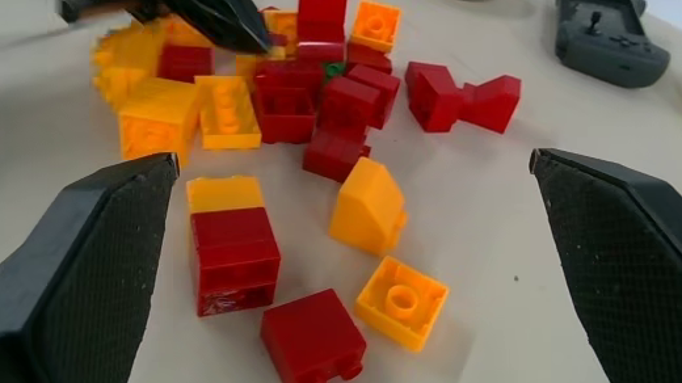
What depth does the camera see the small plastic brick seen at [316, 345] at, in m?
approximately 0.189 m
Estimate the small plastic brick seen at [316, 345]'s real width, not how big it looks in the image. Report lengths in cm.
approximately 3.4 cm
